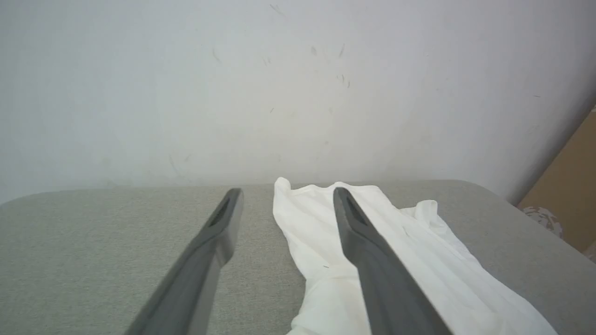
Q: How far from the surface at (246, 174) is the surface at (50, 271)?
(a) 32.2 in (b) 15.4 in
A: b
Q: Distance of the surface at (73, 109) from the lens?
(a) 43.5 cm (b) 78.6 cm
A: a
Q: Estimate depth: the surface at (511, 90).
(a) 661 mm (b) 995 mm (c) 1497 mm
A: a
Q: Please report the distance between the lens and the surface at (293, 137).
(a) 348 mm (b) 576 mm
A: b
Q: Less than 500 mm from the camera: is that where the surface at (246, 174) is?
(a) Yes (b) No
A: b
